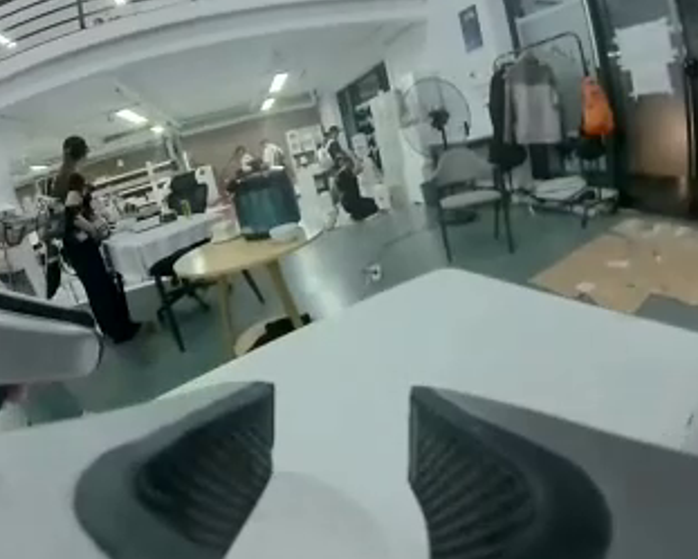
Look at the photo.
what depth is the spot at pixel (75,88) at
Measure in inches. 108.6 in.
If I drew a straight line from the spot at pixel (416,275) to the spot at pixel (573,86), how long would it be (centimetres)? 211.5 cm.
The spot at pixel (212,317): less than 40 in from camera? No.
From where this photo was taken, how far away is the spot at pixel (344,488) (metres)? 0.281 m.
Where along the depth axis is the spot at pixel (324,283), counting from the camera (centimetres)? 257.7 cm.
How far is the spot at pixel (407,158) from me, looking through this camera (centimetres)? 416.8 cm.
